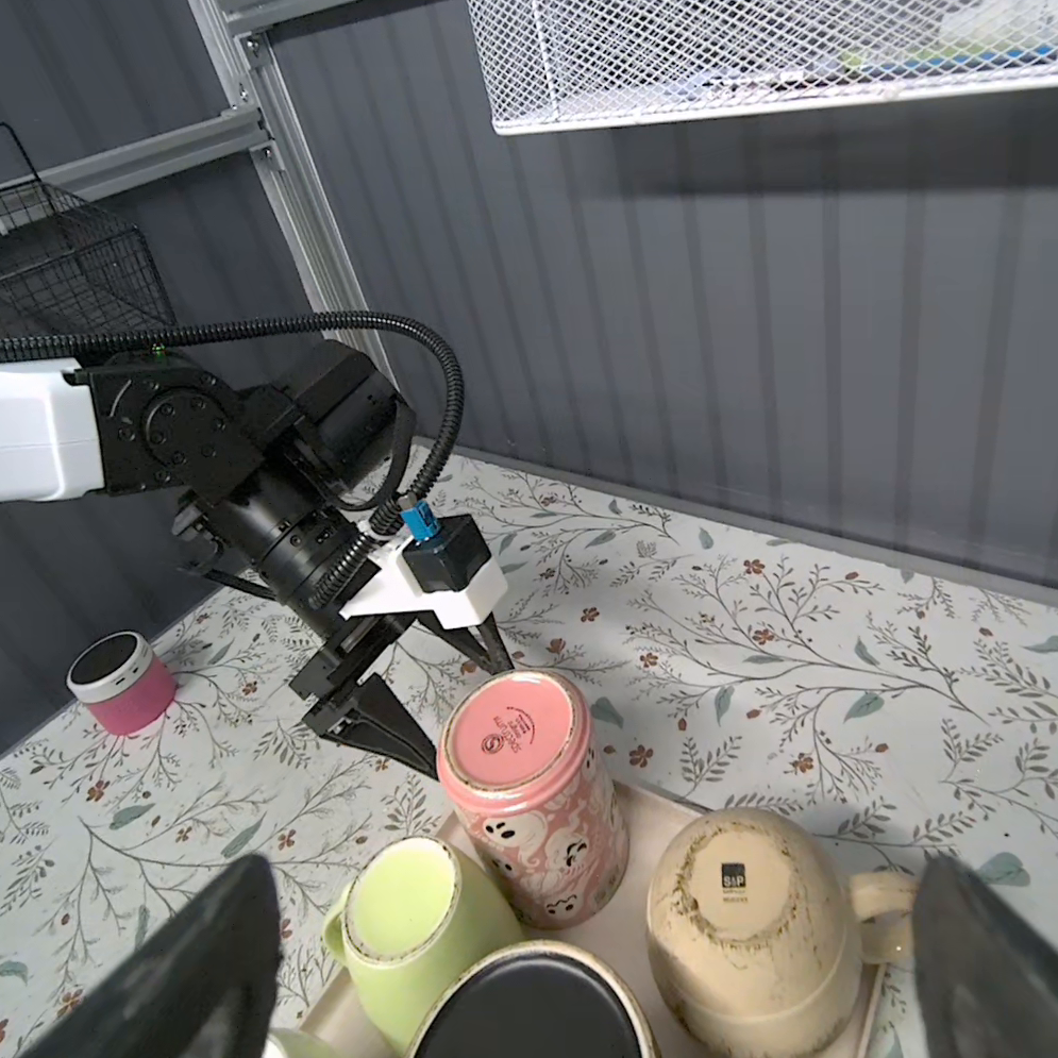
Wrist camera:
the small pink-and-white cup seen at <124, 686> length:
8.4 cm.
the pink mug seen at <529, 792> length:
13.7 cm.
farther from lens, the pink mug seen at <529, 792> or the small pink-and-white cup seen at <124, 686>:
The small pink-and-white cup.
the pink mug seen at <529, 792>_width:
7.8 cm.
